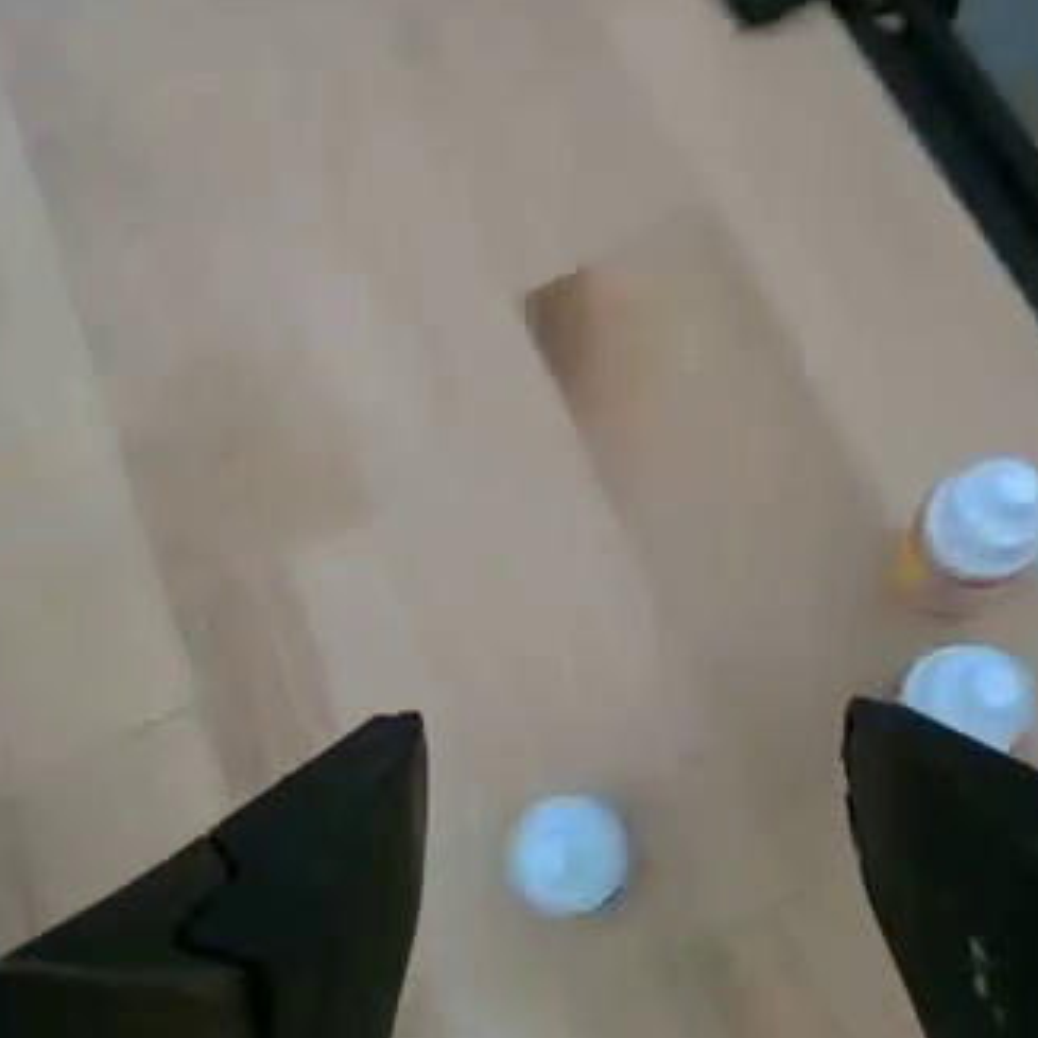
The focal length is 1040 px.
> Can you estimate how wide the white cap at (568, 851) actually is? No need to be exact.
2 cm
